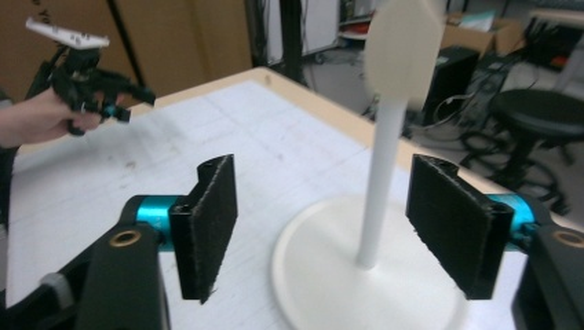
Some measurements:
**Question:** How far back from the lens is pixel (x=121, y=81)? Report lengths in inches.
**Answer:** 19.5 inches.

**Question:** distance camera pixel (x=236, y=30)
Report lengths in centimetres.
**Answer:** 203.9 centimetres.

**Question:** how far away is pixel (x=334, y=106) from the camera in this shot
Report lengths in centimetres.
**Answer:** 62.4 centimetres.

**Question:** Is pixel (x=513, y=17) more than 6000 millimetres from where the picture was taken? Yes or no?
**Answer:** No.

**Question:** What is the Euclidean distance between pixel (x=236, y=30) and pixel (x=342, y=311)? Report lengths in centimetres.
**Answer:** 209.4 centimetres.

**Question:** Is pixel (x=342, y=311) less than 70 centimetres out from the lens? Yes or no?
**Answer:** Yes.

